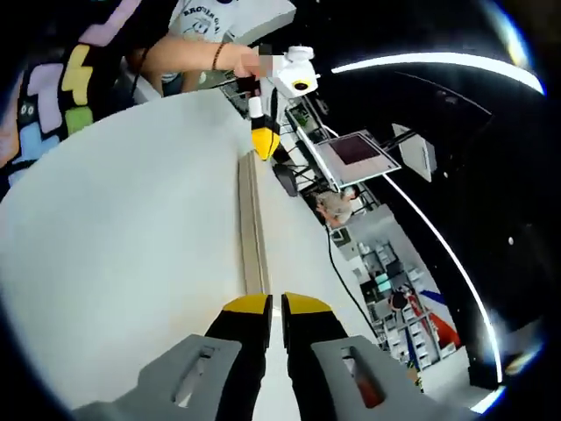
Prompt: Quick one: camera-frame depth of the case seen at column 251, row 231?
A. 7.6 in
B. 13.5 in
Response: A

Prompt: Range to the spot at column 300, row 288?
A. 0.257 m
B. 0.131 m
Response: A

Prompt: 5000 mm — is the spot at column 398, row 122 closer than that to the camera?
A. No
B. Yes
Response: B

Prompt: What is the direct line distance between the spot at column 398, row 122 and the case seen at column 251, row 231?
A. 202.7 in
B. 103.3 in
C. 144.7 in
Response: C

